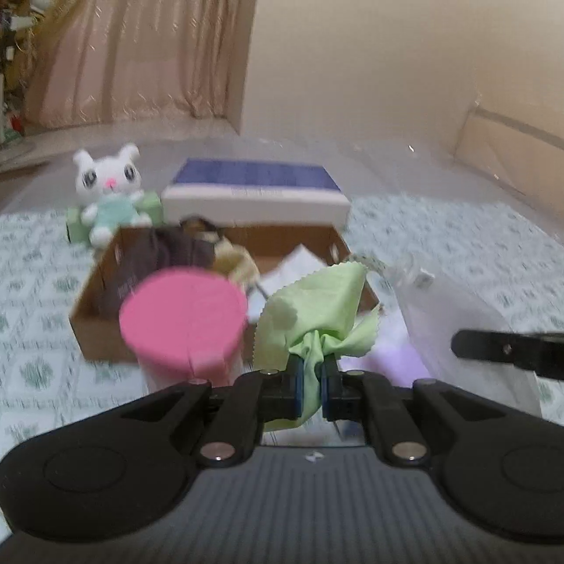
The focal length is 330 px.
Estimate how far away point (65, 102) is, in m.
1.366
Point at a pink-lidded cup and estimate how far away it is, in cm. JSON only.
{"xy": [184, 319], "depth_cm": 20.4}
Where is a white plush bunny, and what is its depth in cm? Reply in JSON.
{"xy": [108, 183], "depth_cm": 44.3}
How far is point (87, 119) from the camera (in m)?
1.497
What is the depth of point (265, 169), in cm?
72.9
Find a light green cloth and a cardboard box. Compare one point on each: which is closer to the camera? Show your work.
Light green cloth: pixel (306, 319), depth: about 14.9 cm
Cardboard box: pixel (99, 339), depth: about 27.7 cm
Depths: 14.9 < 27.7
Answer: light green cloth
